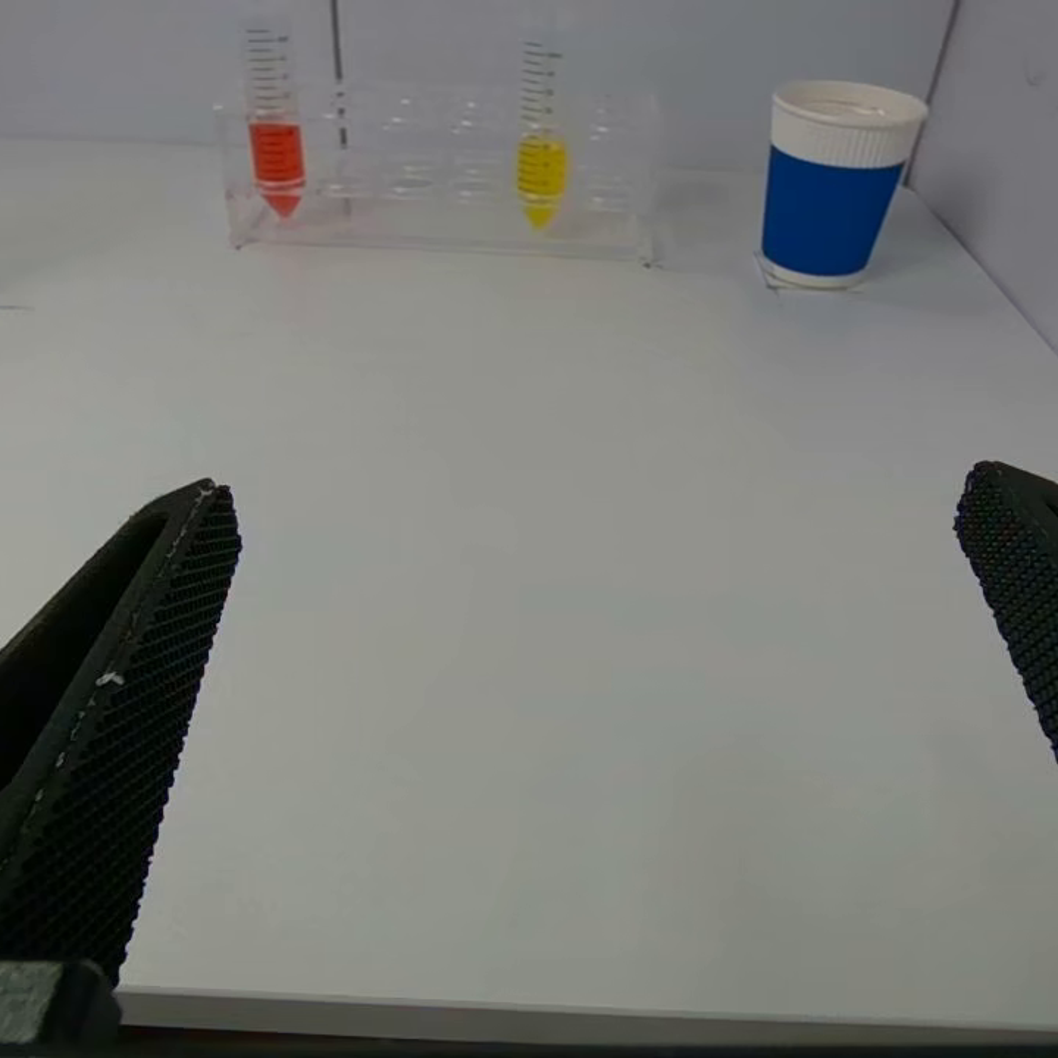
Query: If the arm adds an item to the left end of the row formed by the cup and the test tube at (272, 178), which one does it go next to, the cup or the test tube?
Result: the test tube
Query: If the camera turned toward the test tube and badly overshot, from which edge of the view would the test tube leave, left or right?
Result: right
Query: If the cup were slid straight up to the top edge of the photo, would it still be in the left half?
Result: no
